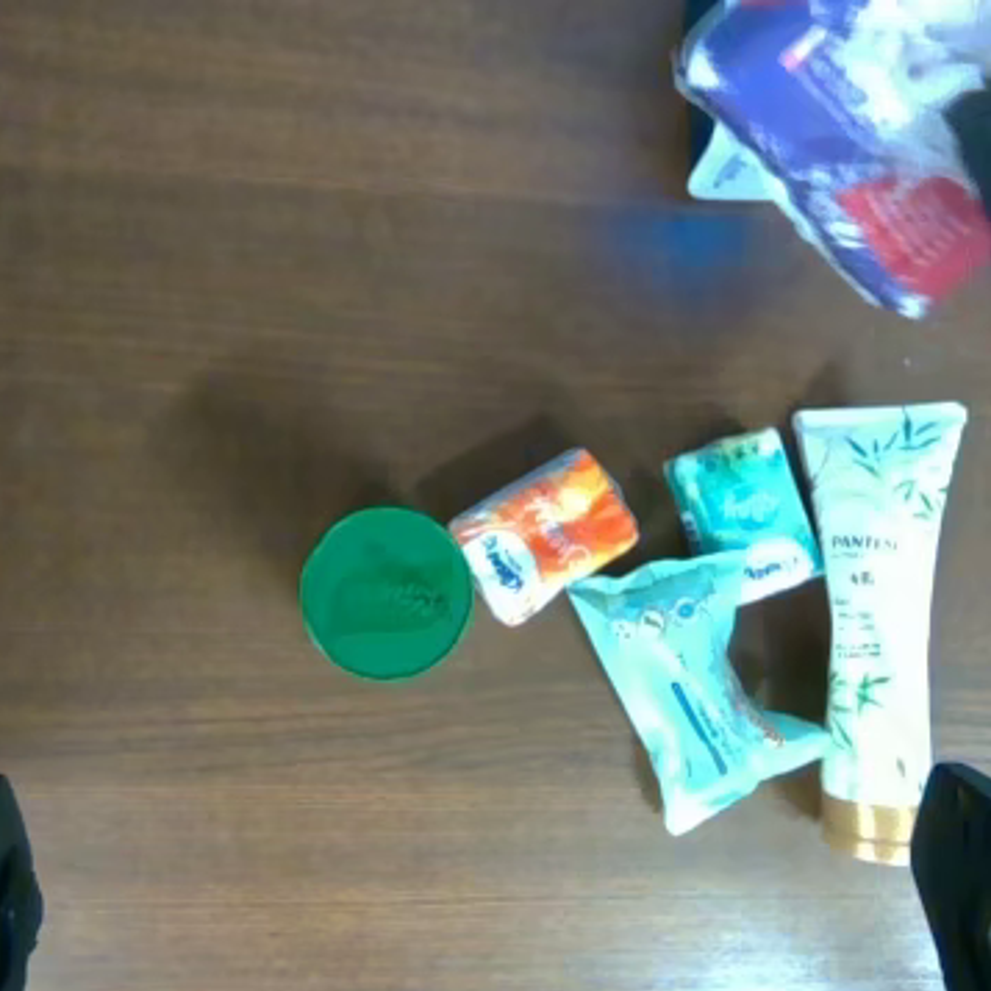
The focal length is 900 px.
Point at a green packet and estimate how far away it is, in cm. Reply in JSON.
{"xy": [656, 614], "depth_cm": 40.2}
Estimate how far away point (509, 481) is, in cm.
43.4
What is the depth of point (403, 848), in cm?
42.0
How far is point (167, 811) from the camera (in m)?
0.406
